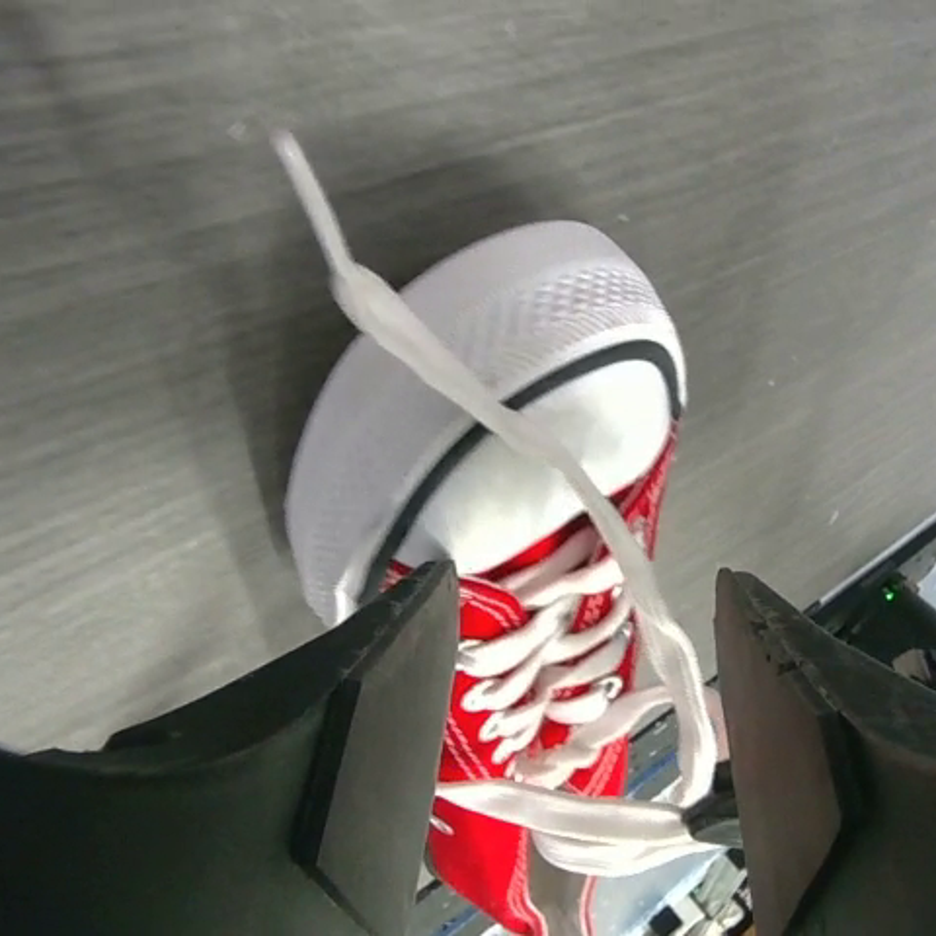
Find a shoe and give the pixel. It may not be in the frame, in which case answer "N/A".
=> 550,389
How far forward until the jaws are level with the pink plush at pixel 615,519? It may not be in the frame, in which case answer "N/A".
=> N/A
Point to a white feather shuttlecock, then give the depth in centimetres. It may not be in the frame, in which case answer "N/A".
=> N/A
